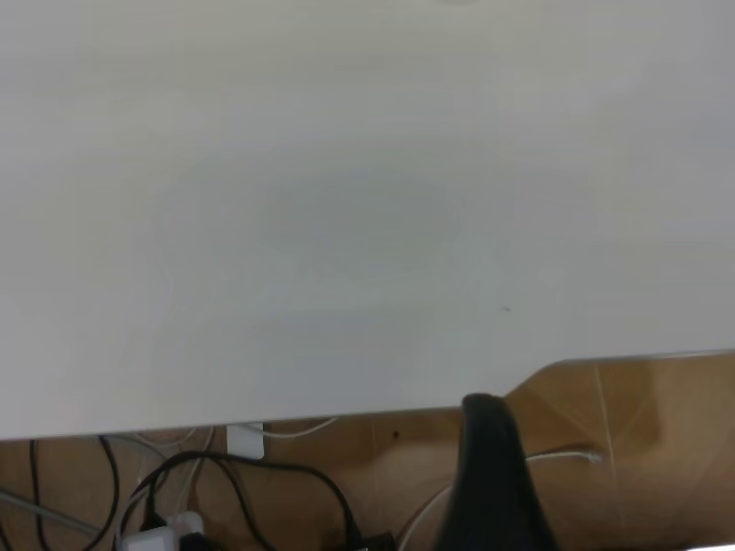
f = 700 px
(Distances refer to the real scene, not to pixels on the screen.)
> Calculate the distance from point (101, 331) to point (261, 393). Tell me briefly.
Straight-line distance, point (101, 331) to point (261, 393): 10.9 centimeters.
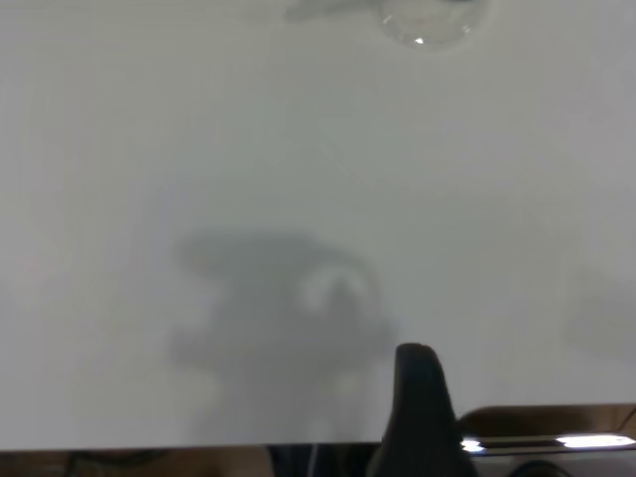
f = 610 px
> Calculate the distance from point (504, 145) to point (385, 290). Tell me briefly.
Straight-line distance, point (504, 145) to point (385, 290): 14.2 centimeters.
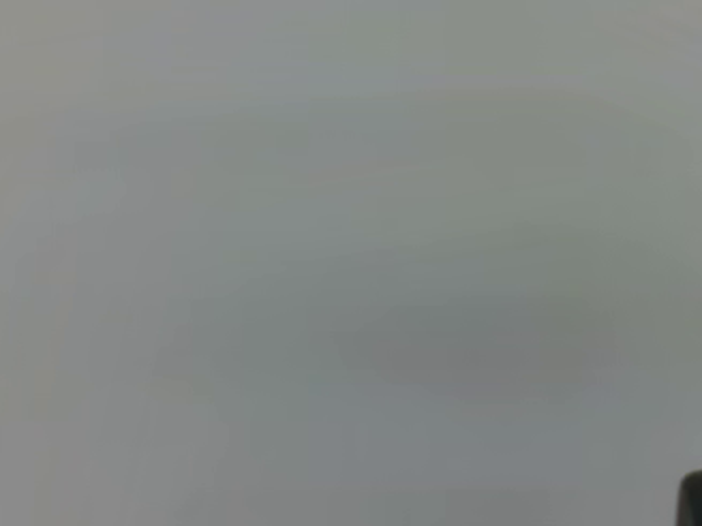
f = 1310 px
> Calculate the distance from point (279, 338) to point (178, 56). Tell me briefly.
Straight-line distance, point (279, 338) to point (178, 56): 13.9 centimeters.
